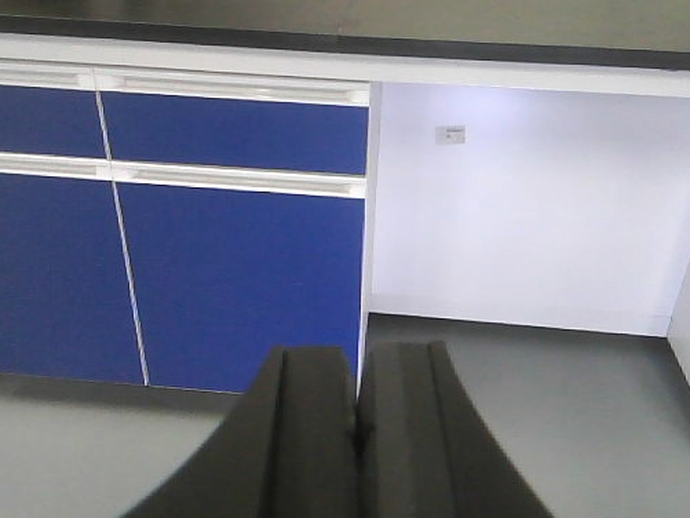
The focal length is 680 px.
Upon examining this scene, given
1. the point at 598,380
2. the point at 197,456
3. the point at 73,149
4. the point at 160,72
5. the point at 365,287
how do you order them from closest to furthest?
1. the point at 197,456
2. the point at 160,72
3. the point at 73,149
4. the point at 365,287
5. the point at 598,380

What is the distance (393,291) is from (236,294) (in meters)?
0.48

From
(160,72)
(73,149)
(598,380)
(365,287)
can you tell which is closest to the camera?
(160,72)

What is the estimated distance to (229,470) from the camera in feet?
0.26

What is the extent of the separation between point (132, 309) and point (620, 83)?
832mm

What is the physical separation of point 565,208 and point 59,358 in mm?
995

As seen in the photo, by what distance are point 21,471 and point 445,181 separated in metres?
0.92

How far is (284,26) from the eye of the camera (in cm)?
90.3

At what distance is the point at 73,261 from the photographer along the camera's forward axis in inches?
44.14

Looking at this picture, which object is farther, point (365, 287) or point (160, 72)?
point (365, 287)

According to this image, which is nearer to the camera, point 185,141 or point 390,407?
point 390,407

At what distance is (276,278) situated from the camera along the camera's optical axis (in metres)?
1.10

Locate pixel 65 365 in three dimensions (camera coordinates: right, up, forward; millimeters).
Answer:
(-500, -190, 1244)

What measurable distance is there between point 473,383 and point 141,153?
2.533 ft

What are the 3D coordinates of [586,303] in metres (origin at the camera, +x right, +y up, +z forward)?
(0.517, -0.095, 1.464)

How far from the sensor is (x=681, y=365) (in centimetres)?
137.1

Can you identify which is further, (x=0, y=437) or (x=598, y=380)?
(x=598, y=380)

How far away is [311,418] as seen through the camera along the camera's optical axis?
0.10 meters

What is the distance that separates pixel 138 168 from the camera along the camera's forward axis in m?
1.02

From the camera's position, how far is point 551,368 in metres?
1.40

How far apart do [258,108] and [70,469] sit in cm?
70.0

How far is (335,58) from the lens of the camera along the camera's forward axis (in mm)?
896

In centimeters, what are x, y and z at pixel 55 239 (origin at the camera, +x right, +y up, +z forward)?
(-46.2, 3.3, 110.1)
